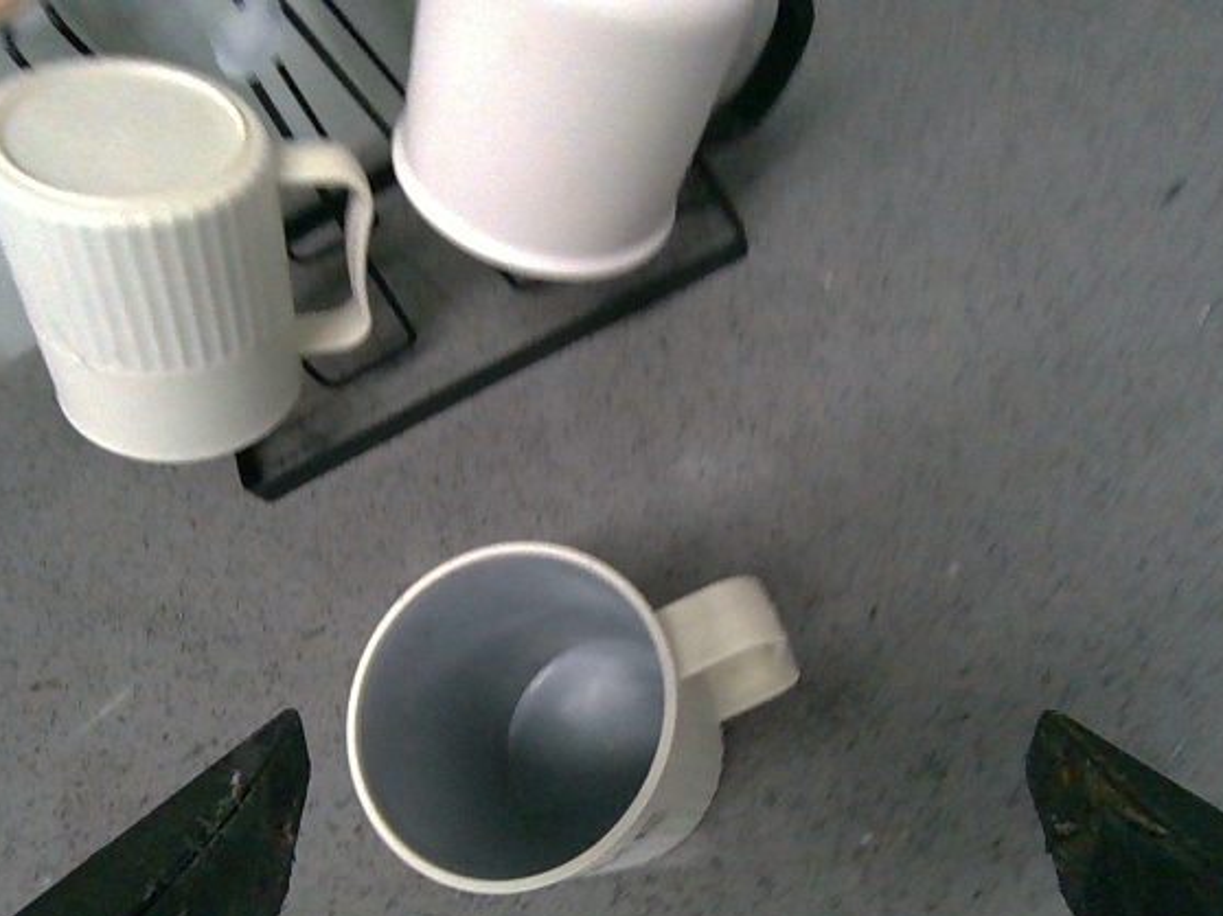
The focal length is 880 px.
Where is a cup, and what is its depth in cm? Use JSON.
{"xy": [132, 180], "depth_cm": 23.0}
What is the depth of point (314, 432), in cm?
37.4
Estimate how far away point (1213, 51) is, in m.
0.312
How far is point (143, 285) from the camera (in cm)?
23.7
